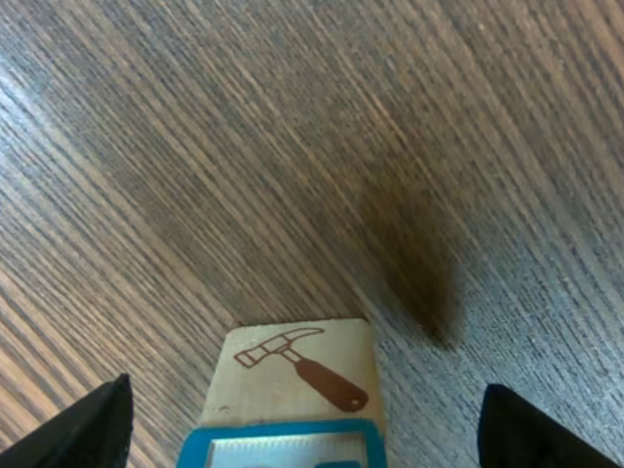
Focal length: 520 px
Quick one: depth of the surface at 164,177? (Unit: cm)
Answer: 9.9 centimeters
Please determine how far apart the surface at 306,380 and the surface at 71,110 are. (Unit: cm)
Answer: 6.5 centimeters
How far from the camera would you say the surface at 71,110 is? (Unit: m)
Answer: 0.095 meters
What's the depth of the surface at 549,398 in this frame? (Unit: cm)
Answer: 11.2 centimeters
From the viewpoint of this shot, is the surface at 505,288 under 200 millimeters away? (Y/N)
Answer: Y
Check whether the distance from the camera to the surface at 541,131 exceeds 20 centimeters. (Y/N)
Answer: N
